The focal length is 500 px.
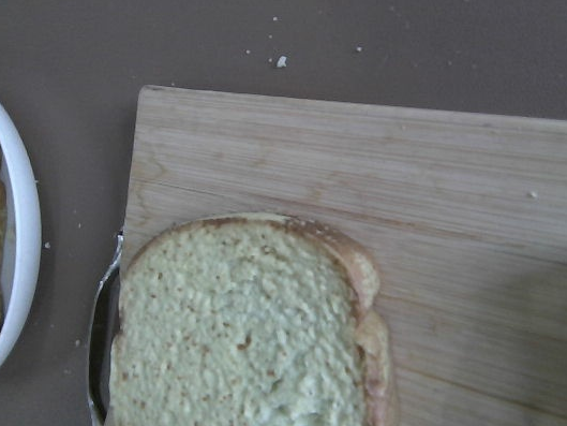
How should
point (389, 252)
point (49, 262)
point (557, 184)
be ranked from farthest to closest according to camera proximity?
point (49, 262)
point (389, 252)
point (557, 184)

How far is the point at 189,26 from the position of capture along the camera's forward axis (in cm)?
22.7

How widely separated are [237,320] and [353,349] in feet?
0.143

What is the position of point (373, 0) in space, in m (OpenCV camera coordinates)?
(0.034, -0.081, 0.188)

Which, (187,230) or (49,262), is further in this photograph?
(49,262)

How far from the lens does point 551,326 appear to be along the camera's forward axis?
146 mm

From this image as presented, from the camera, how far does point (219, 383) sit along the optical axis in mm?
180

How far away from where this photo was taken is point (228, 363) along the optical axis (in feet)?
0.585

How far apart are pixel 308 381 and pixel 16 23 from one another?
0.825ft

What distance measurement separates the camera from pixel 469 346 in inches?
6.17

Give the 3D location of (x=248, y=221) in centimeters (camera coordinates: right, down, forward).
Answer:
(-1.2, 0.3, 17.5)

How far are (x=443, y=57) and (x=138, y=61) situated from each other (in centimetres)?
14.2

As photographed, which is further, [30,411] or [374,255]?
[30,411]

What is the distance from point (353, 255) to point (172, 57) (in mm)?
133

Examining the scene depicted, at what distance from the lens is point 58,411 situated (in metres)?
0.265

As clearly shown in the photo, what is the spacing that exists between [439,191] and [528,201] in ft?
0.088

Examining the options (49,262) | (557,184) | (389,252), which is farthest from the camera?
(49,262)

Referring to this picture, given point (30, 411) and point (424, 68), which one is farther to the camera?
point (30, 411)

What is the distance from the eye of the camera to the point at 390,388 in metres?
0.160

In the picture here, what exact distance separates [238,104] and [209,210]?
4.4 cm

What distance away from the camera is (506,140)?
15.2cm

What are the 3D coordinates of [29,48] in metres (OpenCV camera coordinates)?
(-0.138, -0.089, 0.274)

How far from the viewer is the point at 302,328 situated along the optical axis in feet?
0.542
